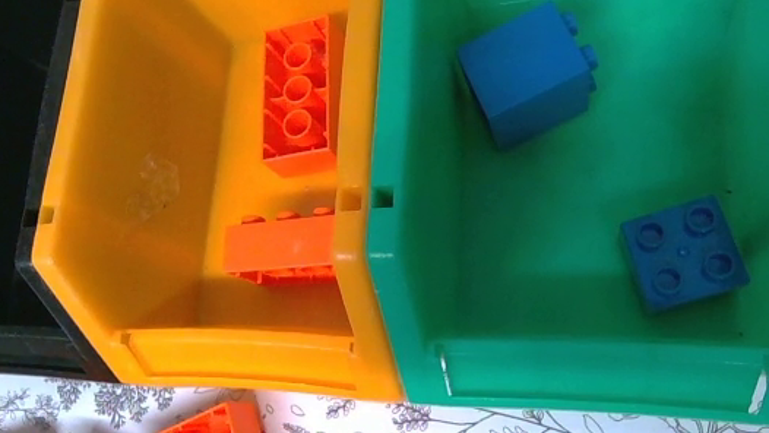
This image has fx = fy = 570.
Is the width of the blue brick at (684,252) under 3 in? True or false? Answer: true
To drag the orange-yellow bin at (158,167) across to the green bin at (720,28), does it go up or down in the image? Answer: up
With the orange-yellow bin at (158,167) as reference, answer right or left: where is the green bin at (720,28) in the image? Answer: right
